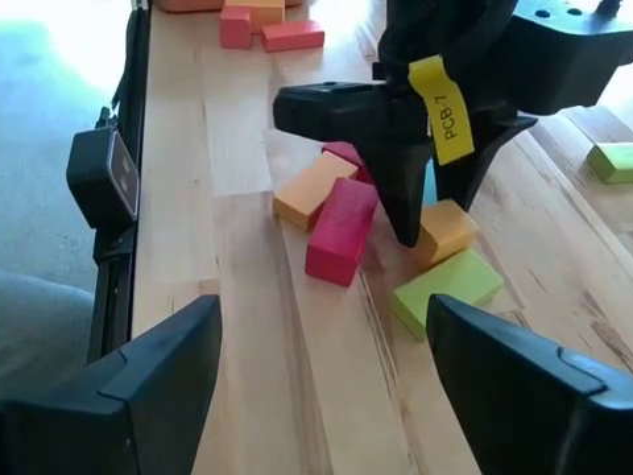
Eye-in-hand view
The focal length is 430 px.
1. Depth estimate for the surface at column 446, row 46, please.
0.207 m
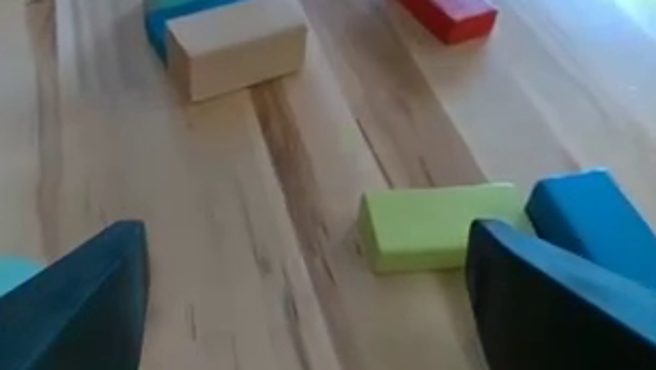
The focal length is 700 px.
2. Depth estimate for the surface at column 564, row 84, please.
0.357 m
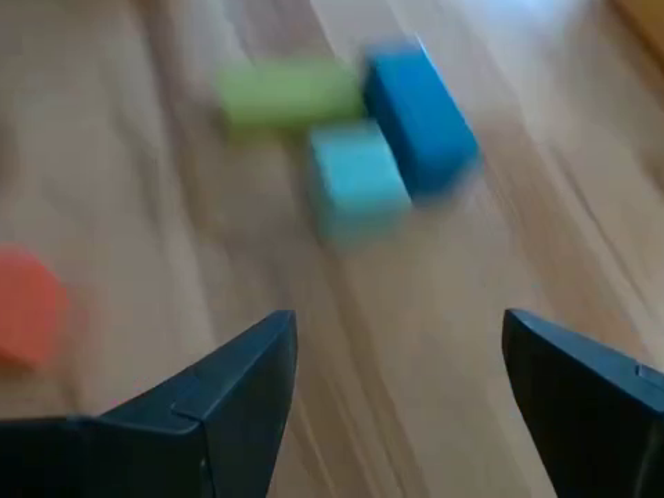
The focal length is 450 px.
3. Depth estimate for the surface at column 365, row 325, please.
0.172 m
